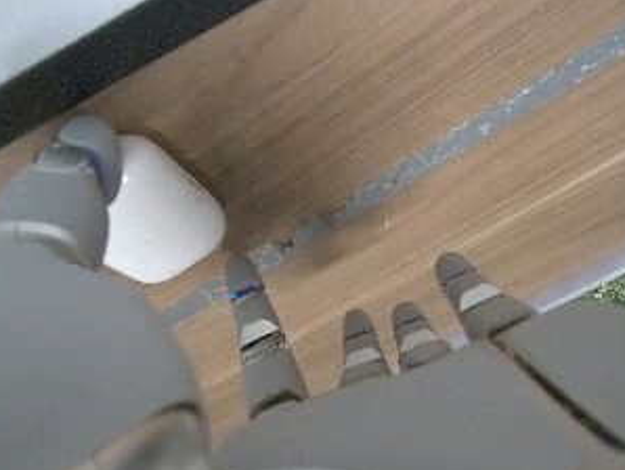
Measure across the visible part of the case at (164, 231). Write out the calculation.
True size ≈ 4.4 cm
Edges: (155, 282), (177, 162)
Apparent size = √((177 - 155)² + (282 - 162)²) = 122 px
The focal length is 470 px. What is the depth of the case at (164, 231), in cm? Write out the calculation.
Depth = focal length · true size / apparent size = 470 · 4.4 / 122 = 17.0 cm
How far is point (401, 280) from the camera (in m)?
0.30
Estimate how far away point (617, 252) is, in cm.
39.2
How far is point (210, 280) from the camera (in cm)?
22.6
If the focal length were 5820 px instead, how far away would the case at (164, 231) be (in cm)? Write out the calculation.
Depth = focal length · true size / apparent size = 5820 · 4.4 / 122 = 209.9 cm
